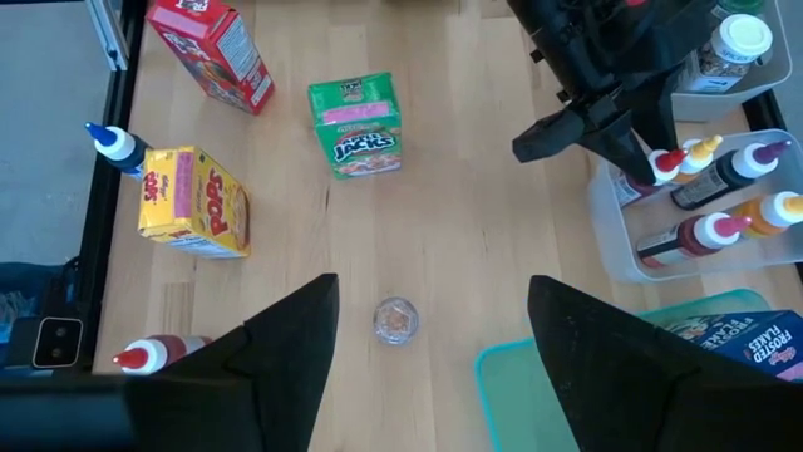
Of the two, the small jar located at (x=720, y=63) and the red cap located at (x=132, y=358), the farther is the small jar.
